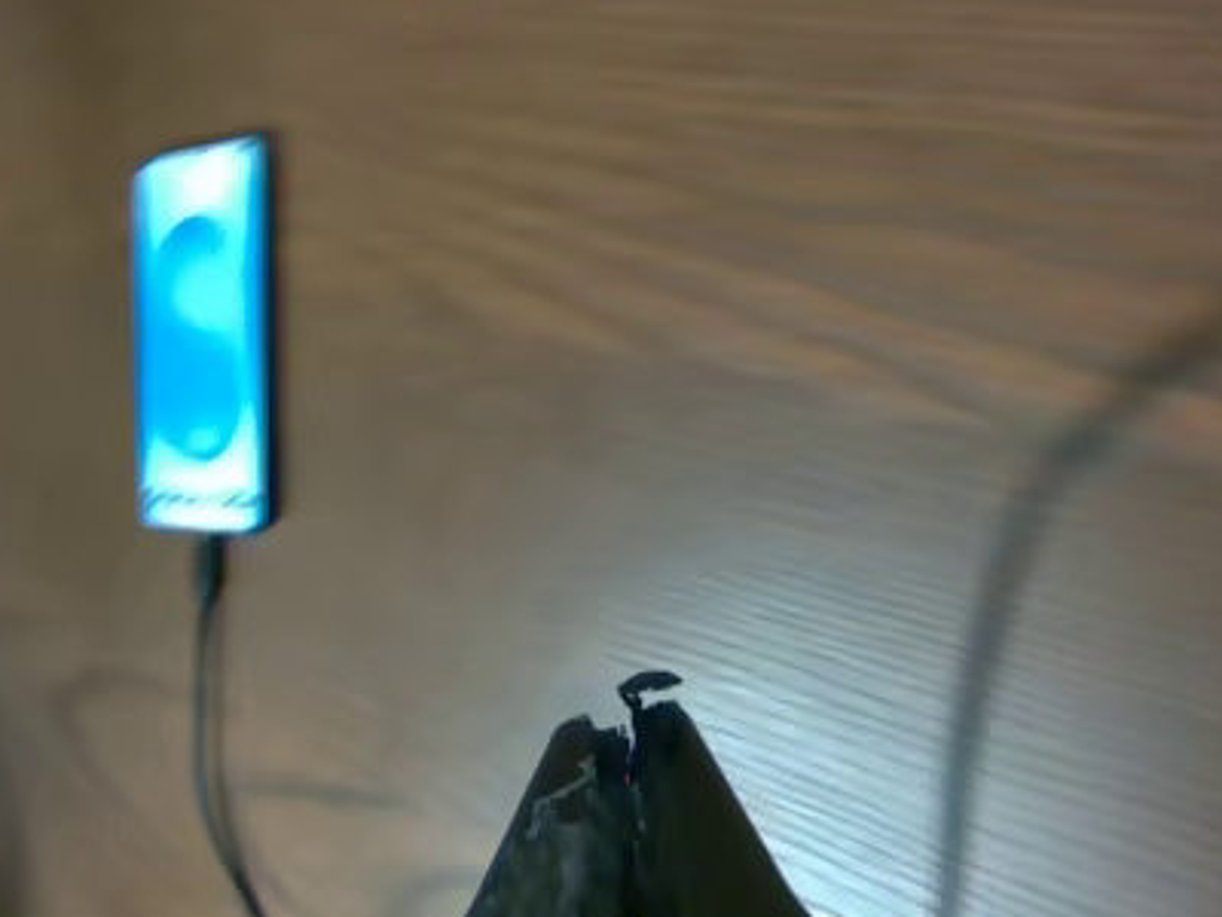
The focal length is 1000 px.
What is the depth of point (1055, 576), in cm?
26.4
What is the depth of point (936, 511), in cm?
27.8
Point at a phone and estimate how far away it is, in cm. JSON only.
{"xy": [203, 191], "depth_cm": 40.0}
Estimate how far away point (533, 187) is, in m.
0.337
